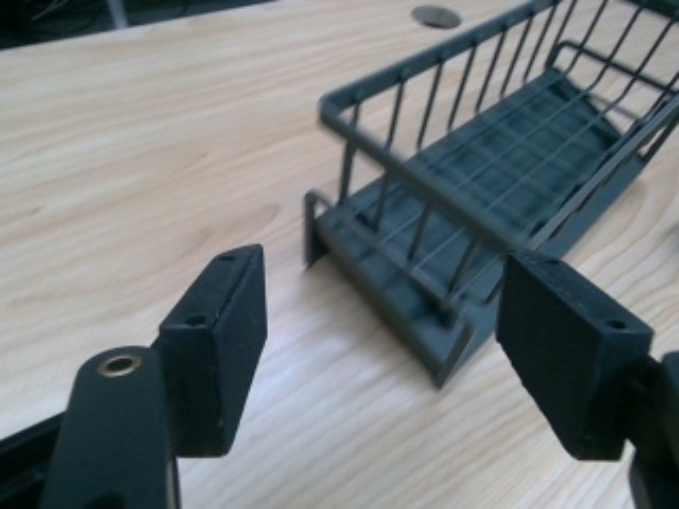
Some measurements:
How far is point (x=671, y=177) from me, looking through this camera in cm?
32.4 cm
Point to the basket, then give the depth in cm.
(x=514, y=160), 27.1 cm
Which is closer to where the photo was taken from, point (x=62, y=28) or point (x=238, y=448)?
point (x=238, y=448)
